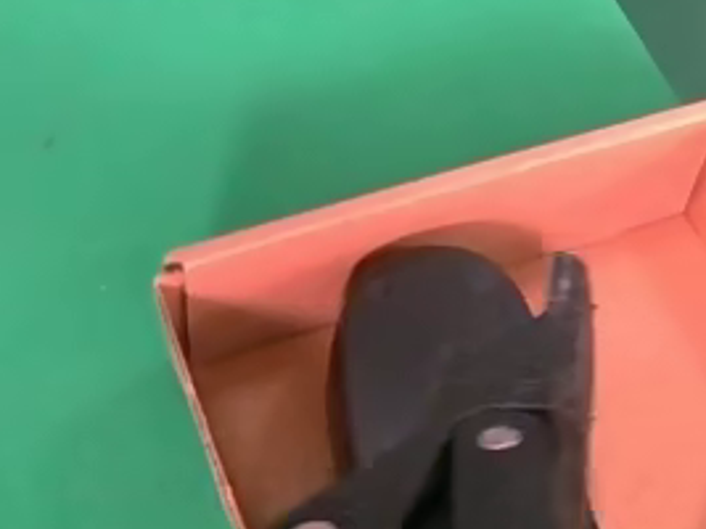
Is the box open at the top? Yes, it's open.
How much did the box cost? The photo can't tell me what the box cost.
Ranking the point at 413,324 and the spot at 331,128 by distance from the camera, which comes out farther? The spot at 331,128.
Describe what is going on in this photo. A black gripper with metal fasteners reaches into an open, orange-pink box that sits on a green surface. A smooth, dark, rounded shape is at the gripper, near a corner of the box. The rest of the box that can be seen looks empty.
